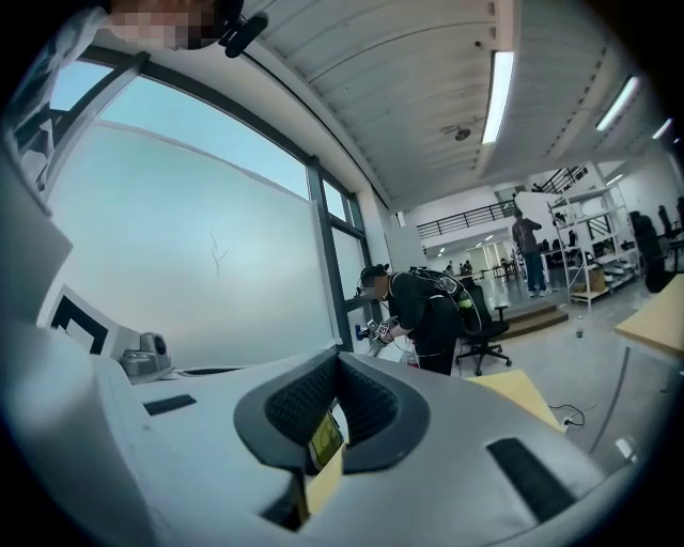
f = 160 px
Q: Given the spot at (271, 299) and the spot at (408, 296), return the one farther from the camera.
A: The spot at (408, 296)
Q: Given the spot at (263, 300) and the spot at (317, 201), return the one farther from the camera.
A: The spot at (317, 201)
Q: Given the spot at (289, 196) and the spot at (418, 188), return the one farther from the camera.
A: The spot at (418, 188)
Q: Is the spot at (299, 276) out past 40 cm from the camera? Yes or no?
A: Yes
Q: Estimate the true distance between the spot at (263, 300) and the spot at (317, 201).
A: 99.8 cm
